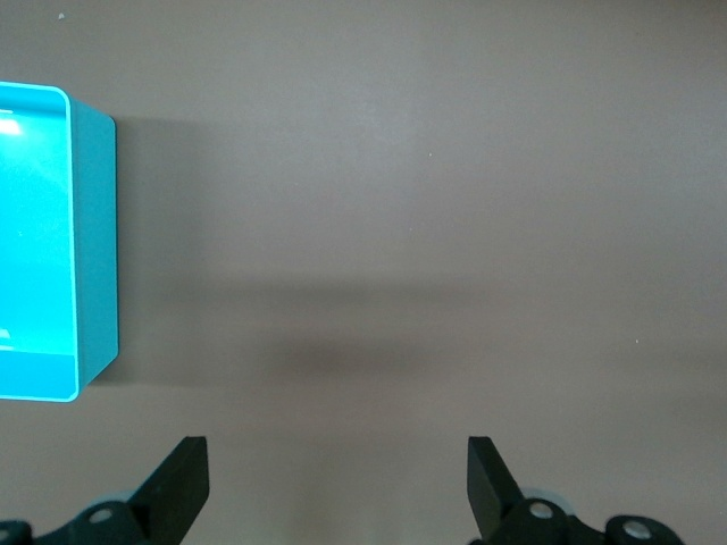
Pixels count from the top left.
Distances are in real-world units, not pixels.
Measured point to point, the spot at (86, 124) and the spot at (533, 412) are 25.2 inches apart.
The straight-line distance between the spot at (125, 183) and the spot at (117, 172) is 0.6 inches.
In this image, the depth of the spot at (117, 172) is roughly 20.6 inches.
Along the camera's viewing axis, the spot at (667, 216) is 22.0 inches out.
From the spot at (419, 340) to the spot at (667, 216) it is 14.0 inches.
The image puts the spot at (86, 124) at a depth of 17.5 inches.
Along the camera's viewing axis, the spot at (533, 412) is 23.8 inches out.
The camera depth at the spot at (125, 183) is 20.7 inches.
